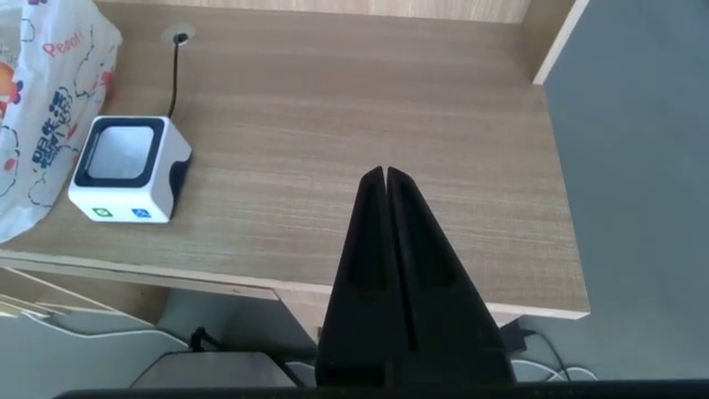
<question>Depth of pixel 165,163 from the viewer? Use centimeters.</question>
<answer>About 41.5 cm</answer>
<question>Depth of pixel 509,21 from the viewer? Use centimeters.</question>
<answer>About 60.7 cm</answer>
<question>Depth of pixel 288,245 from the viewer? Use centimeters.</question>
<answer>About 40.7 cm</answer>
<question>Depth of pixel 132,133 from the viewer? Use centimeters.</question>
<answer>About 41.1 cm</answer>
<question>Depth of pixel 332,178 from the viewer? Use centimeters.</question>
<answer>About 45.1 cm</answer>
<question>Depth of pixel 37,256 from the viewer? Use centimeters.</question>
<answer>About 41.4 cm</answer>
